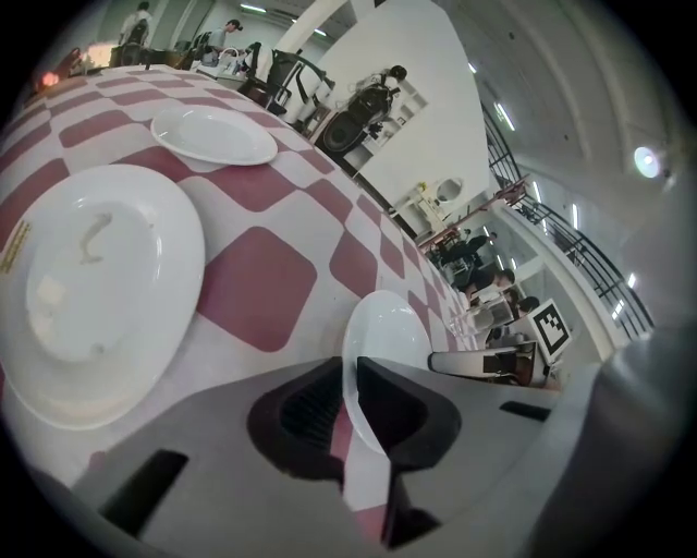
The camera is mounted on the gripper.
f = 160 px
Which one is more distant from the lens: the spot at pixel [240, 234] or the spot at pixel [367, 213]? Reply in plain English.
=> Of the spot at pixel [240, 234] and the spot at pixel [367, 213], the one with the larger depth is the spot at pixel [367, 213].
Give the depth of the spot at pixel [222, 371] relative to the camera. Report lengths in centimetres. Reply in plain English.
=> From the look of it, the spot at pixel [222, 371] is 6.7 cm from the camera.
Relative to the camera, is the spot at pixel [392, 197] nearer than the spot at pixel [419, 147]? (yes/no)
=> No
Which one is more in the foreground, the spot at pixel [443, 250] or the spot at pixel [365, 241]? Reply in plain English.
=> Of the spot at pixel [443, 250] and the spot at pixel [365, 241], nearest the camera position is the spot at pixel [365, 241].
